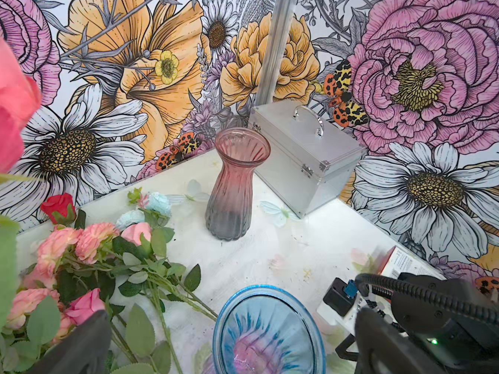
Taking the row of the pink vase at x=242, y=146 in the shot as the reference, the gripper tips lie below it.
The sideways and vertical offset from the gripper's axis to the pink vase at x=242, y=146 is 1.1 cm right and 5.7 cm down.
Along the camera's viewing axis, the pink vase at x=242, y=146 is 44.4 cm out.
